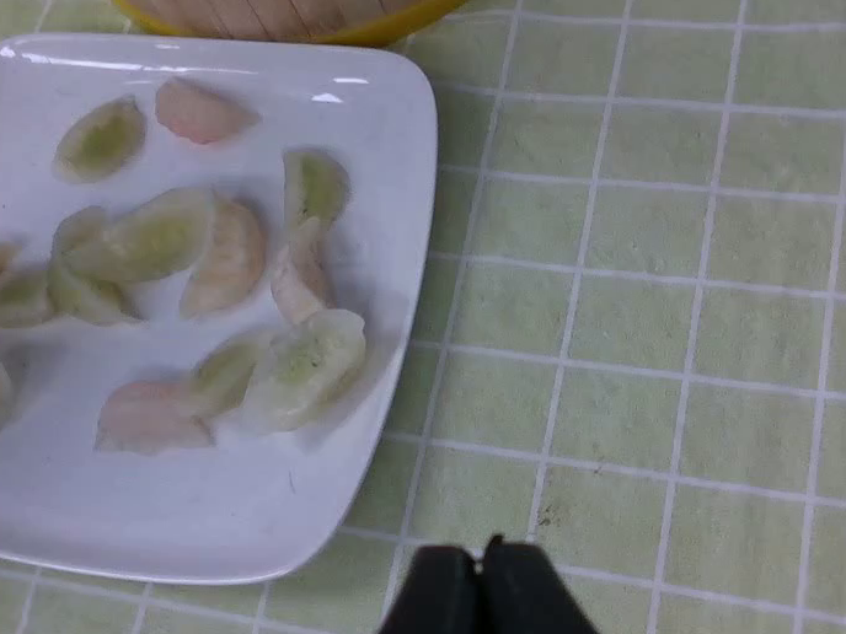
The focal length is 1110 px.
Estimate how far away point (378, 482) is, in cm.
42.8
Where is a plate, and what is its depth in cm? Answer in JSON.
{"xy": [221, 514], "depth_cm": 43.1}
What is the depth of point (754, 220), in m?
0.44
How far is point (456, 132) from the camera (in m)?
0.48
